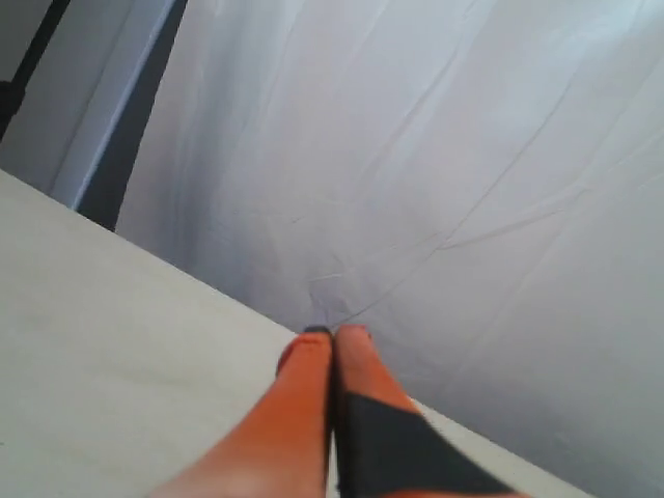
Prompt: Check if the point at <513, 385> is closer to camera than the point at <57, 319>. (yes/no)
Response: no

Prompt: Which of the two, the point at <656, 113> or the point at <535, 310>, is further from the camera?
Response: point at <535, 310>

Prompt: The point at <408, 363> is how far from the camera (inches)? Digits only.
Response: 35.5

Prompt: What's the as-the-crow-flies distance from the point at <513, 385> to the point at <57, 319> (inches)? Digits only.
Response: 27.6

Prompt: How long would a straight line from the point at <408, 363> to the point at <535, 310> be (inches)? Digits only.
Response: 9.2

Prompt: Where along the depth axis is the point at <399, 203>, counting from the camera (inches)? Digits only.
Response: 32.2

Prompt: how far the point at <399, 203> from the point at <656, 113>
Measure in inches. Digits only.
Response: 14.7

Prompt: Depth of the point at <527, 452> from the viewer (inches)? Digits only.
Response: 35.1

